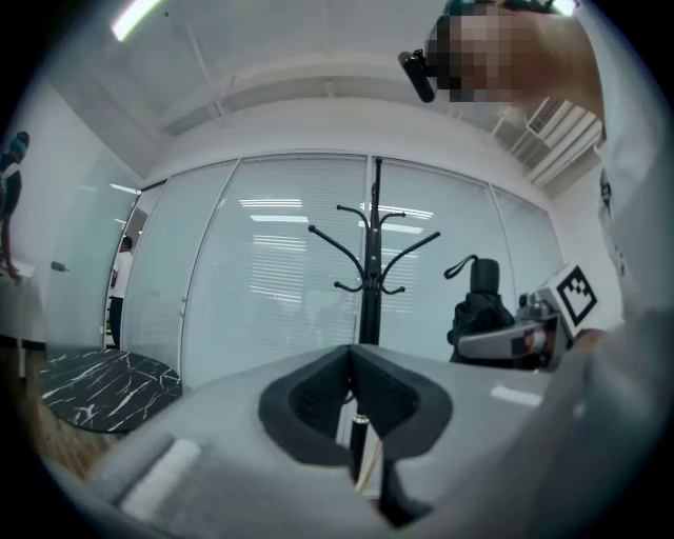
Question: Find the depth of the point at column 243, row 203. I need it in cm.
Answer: 106.7 centimeters.

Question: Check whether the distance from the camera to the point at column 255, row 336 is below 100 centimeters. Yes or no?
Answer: Yes.

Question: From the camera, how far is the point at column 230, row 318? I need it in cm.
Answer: 79.9 centimeters.

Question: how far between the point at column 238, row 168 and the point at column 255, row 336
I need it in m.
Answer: 1.456 meters.

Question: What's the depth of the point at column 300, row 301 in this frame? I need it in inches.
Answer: 32.9 inches.

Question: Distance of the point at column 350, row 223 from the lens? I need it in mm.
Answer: 995 millimeters.

